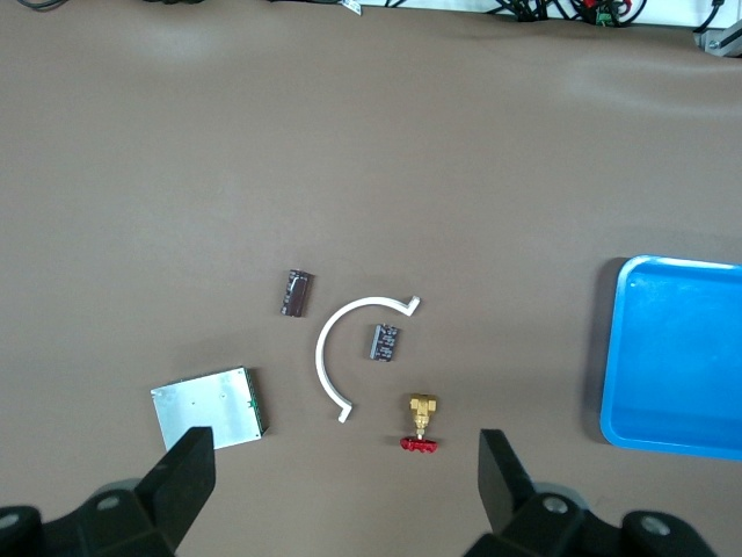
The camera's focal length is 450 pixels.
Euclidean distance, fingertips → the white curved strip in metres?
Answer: About 0.448 m.
